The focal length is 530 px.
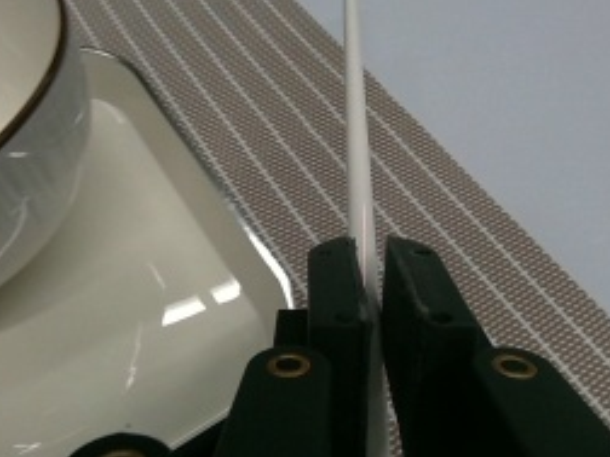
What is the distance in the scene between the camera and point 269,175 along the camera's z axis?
0.611ft

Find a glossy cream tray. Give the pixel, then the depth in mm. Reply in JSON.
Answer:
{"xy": [112, 356], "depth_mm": 145}

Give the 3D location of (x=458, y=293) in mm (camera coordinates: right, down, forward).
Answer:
(24, 10, 82)

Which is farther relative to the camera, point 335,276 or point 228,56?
point 228,56

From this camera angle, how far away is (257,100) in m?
0.207

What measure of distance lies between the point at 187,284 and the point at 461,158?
0.359ft

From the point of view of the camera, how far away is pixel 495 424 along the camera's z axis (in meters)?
0.061

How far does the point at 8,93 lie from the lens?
0.506ft

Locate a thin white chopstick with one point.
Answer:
[354, 112]

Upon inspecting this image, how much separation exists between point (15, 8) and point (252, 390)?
0.429 ft

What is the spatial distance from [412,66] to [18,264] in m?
0.169

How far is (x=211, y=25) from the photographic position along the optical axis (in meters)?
0.232

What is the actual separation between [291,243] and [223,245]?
22mm

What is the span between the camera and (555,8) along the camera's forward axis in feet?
0.826

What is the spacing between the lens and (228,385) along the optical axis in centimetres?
14.2

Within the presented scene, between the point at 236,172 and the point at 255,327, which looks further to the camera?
the point at 236,172

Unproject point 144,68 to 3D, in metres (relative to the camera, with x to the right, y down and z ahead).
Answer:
(-0.065, -0.064, 0.215)

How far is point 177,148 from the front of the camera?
0.560ft

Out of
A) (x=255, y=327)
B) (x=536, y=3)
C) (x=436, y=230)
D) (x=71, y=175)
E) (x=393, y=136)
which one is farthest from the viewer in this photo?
(x=536, y=3)

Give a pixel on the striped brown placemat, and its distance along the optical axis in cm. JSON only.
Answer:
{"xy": [487, 235], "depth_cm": 17.6}
